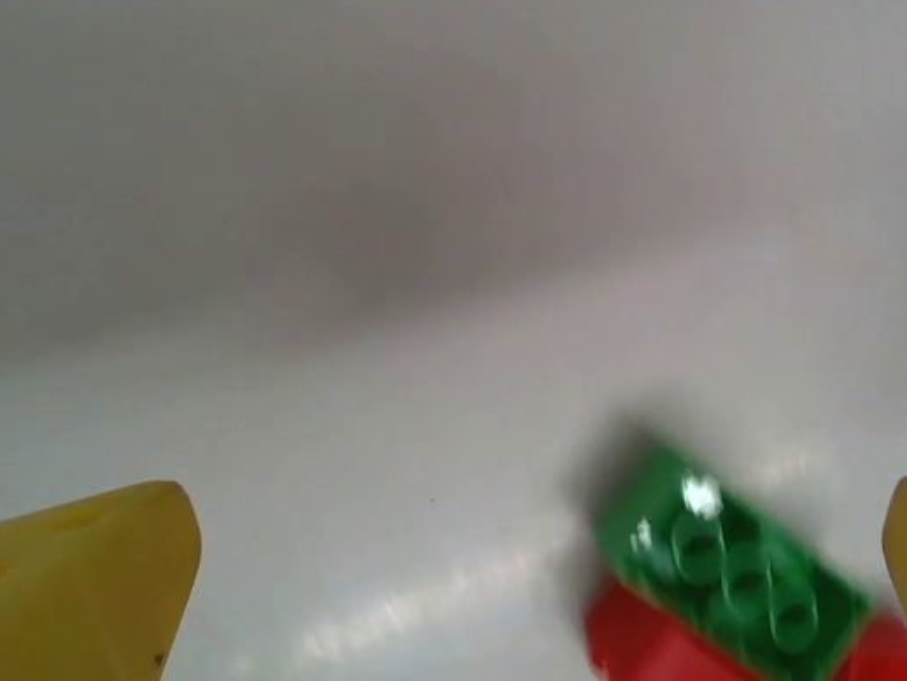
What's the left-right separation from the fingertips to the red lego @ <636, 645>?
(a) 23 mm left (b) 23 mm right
b
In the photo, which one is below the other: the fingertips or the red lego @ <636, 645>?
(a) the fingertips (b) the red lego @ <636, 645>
b
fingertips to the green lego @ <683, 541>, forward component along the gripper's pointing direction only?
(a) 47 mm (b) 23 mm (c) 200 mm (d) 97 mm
a
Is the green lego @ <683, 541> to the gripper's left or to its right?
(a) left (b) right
b
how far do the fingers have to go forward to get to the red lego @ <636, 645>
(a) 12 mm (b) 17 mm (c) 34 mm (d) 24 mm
c
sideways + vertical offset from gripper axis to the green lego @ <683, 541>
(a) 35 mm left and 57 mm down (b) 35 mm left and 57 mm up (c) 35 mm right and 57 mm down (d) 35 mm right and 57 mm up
c
